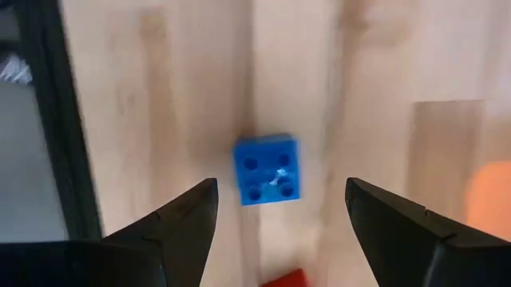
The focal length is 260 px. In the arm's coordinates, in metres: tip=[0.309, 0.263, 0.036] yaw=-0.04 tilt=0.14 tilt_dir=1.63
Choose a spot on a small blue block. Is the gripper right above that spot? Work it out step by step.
Small blue block: pixel (267, 169)
Going straight down, the gripper lands at: (282, 172)
Offset right in the picture ≈ -0.007 m
Offset up in the picture ≈ 0.002 m
Picture right, in the arm's axes = (cos(yaw), sin(yaw)) = (cos(-0.04), sin(-0.04)) = (0.999, -0.040)
Picture up, in the arm's axes = (-sin(yaw), cos(yaw)) = (0.040, 0.999)
Move = offset right × picture right + offset up × picture up = -0.007 × (0.999, -0.040) + 0.002 × (0.040, 0.999) = (-0.007, 0.002) m
Goal = tip + move = (0.309, 0.263) + (-0.007, 0.002) = (0.302, 0.265) m
Distance to move = √((-0.007)² + 0.002²) = 0.007 m
Lined up (within 0.02 m)? 0.007 < 0.02, so yes
